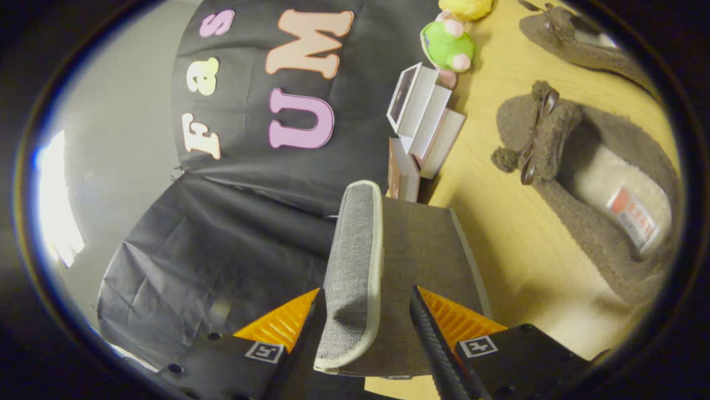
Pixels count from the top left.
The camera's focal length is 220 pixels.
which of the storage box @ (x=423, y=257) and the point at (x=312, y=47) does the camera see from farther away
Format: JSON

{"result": "point at (x=312, y=47)"}

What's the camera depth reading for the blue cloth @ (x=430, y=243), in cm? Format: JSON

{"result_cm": null}

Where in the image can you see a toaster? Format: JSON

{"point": null}

